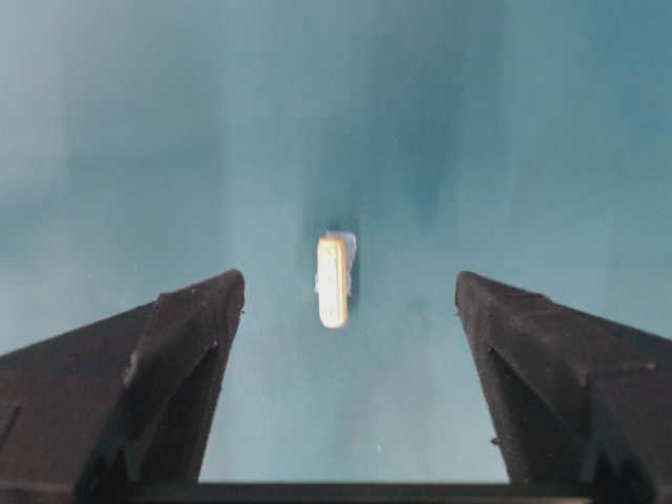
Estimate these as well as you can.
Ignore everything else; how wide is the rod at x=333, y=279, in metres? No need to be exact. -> 0.01 metres
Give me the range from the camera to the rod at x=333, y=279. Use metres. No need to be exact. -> 0.18 metres
